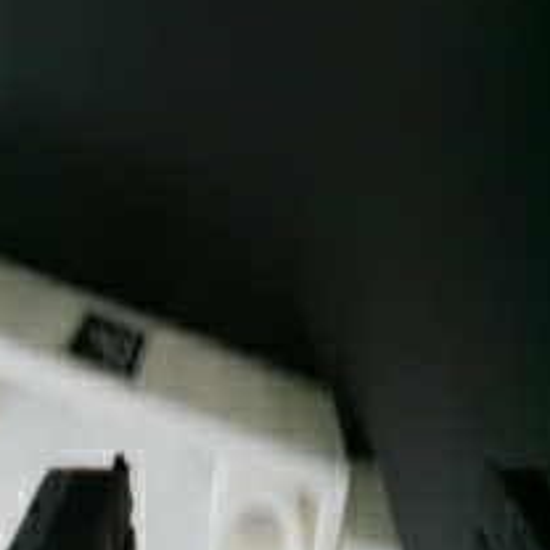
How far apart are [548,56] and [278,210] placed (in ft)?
0.33

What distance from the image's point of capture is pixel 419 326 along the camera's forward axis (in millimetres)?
165

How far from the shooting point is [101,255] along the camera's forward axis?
152mm

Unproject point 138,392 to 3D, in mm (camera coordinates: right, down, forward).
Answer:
(-42, 21, 130)

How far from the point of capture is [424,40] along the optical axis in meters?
0.15

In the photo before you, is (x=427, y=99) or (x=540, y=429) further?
(x=540, y=429)

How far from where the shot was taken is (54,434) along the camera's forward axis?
162 millimetres

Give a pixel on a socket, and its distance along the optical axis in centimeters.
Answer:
(255, 527), 15.3 centimeters

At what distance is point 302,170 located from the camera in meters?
0.15

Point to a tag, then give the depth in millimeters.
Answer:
(109, 339), 141 millimeters

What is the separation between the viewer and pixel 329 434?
149mm

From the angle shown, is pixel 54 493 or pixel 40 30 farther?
pixel 40 30

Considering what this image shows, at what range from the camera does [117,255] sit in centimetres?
15.2

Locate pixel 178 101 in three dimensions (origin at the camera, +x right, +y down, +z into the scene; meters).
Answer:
(-0.033, -0.034, 0.145)

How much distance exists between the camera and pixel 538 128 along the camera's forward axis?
154mm

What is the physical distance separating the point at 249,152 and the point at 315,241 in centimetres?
3.1

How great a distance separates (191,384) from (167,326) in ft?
0.07

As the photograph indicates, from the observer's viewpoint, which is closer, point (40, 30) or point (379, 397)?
point (40, 30)
